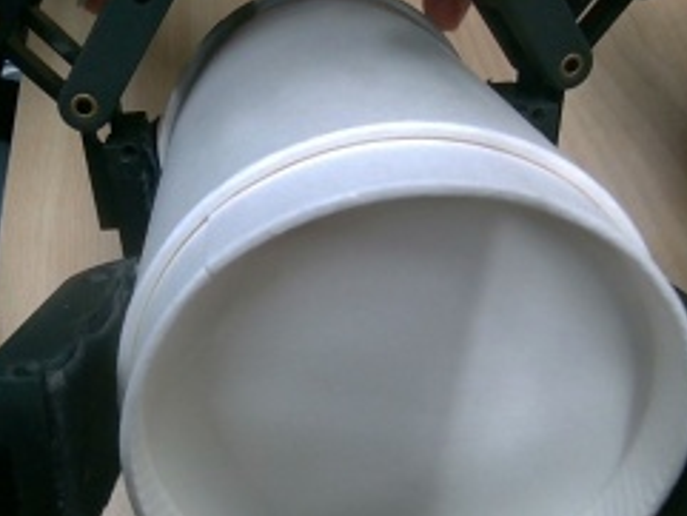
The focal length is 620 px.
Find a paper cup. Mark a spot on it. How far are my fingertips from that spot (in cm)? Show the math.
Where the fingertips would meet: at (355, 300), depth ≈ 11.2 cm
Paper cup: at (411, 369), depth ≈ 6.7 cm
Ahead = object depth - fingertip depth = 6.7 - 11.2 = -4.5 cm
Right of the fingertips ≈ 0.3 cm
Down from the fingertips ≈ 0.5 cm
Total distance = sqrt(ahead^2 + right^2 + down^2) = sqrt((-4.5)^2 + 0.3^2 + 0.5^2) = 4.5 cm
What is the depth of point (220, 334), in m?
0.064
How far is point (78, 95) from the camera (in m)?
0.124
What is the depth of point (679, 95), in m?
0.215
